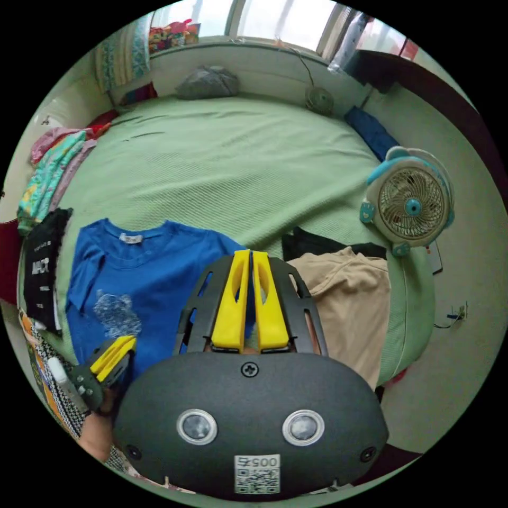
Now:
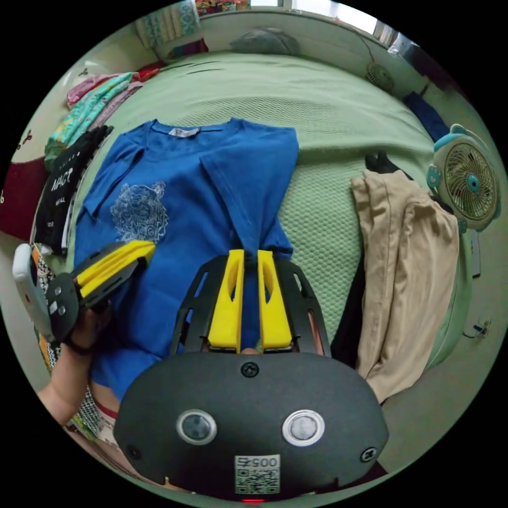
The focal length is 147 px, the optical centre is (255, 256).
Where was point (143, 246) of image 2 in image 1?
[128, 341]
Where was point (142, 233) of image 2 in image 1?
[124, 329]
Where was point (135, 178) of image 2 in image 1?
[106, 284]
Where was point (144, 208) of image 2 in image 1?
[120, 313]
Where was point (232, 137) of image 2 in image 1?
[169, 244]
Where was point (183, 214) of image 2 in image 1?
[148, 319]
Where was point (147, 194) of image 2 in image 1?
[119, 303]
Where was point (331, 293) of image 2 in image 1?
hidden
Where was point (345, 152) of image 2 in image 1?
[260, 242]
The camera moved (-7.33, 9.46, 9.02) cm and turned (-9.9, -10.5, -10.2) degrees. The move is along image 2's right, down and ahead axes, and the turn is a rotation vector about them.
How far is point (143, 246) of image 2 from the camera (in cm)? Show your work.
Same point in image 1: (128, 341)
Lens distortion: too large to triangulate
Estimated depth ~ 16.9 cm
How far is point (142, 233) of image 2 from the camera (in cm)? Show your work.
Same point in image 1: (124, 329)
Lens distortion: too large to triangulate
Estimated depth ~ 17.9 cm
